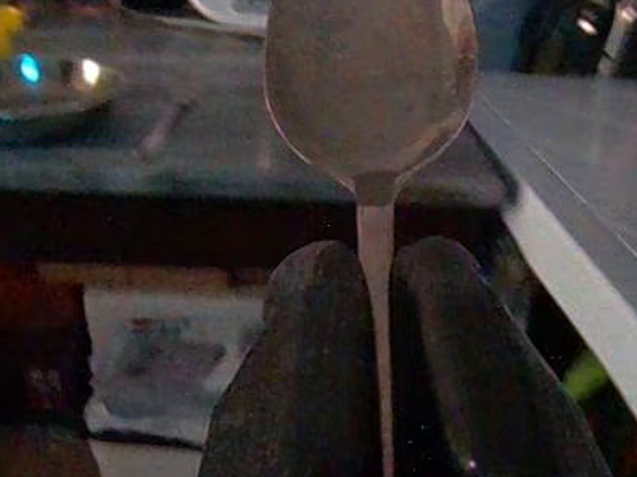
The estimated depth of the upright silver metal spoon at (367, 34) from the camera is 116 mm.
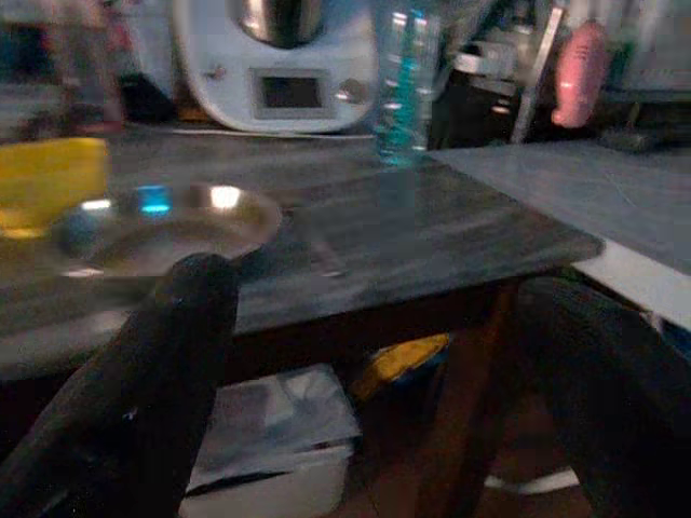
The estimated depth of the plate at (163, 222) from the camera is 350 mm.
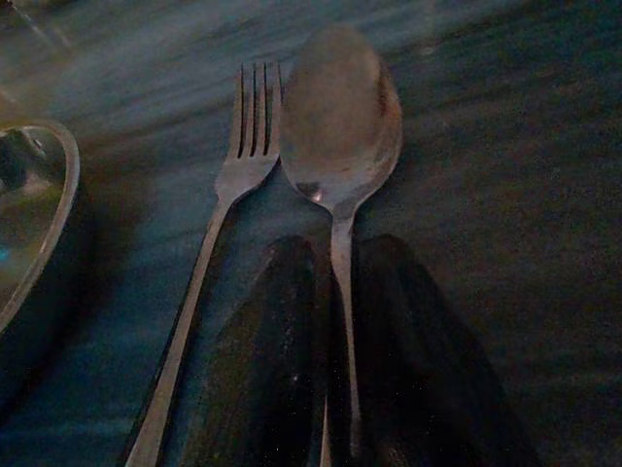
The estimated depth of the spoon at (340, 117) from the camera is 122 mm.
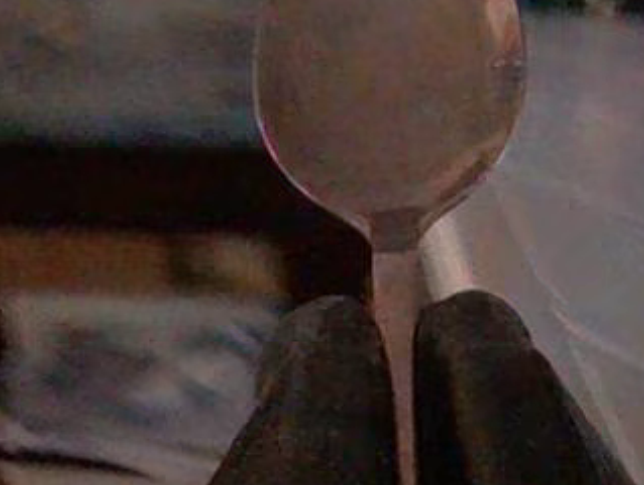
The estimated depth of the surface at (437, 140) from the camera is 119 mm.
